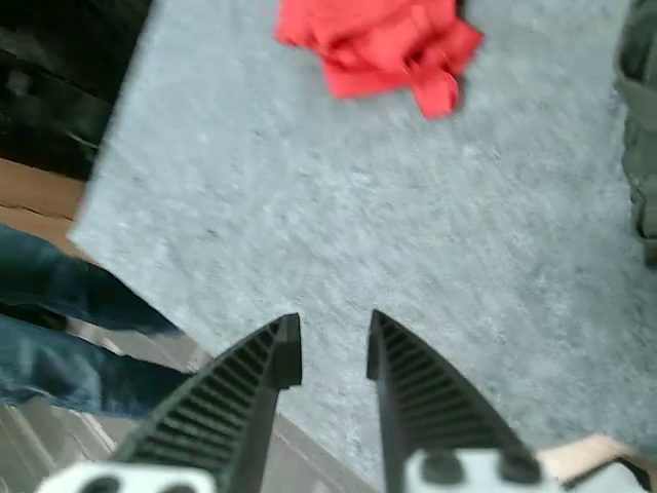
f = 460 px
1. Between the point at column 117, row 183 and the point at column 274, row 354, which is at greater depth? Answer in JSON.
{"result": "point at column 117, row 183"}
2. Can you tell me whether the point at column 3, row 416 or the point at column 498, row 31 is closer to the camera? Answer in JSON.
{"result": "point at column 498, row 31"}
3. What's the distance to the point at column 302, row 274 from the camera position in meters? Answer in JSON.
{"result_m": 0.309}
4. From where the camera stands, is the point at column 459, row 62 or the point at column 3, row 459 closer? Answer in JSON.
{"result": "point at column 459, row 62"}
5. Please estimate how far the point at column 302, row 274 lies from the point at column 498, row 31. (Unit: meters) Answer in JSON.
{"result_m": 0.186}
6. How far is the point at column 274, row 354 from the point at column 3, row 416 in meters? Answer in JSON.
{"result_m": 1.985}
